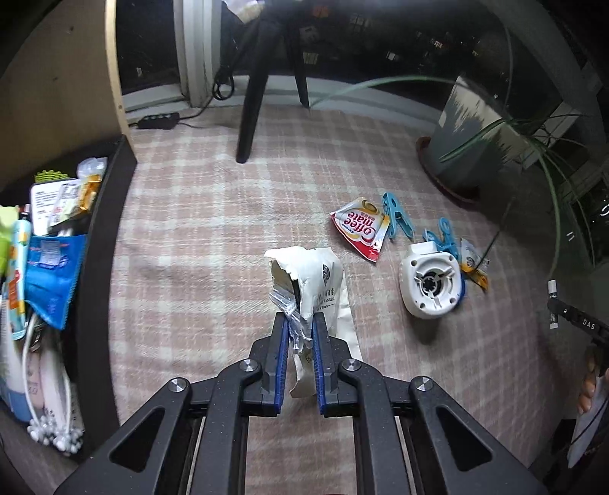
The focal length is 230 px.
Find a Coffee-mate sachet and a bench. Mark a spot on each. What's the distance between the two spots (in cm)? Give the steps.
Coffee-mate sachet: pixel (360, 229), depth ≈ 22.9 cm
Bench: pixel (198, 236), depth ≈ 20.4 cm
Offset across the image ≈ 15.5 cm
Depth offset = 22.9 - 20.4 = 2.5 cm
Distance = √(offset across the image² + depth offset²) = √(15.5² + 2.5²) = 15.7 cm
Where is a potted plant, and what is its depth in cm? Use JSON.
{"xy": [472, 130], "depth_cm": 18.9}
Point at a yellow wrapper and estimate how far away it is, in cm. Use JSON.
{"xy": [470, 265], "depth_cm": 23.6}
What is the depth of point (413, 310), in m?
0.182
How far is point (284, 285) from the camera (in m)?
0.116
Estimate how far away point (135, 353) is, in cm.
15.3
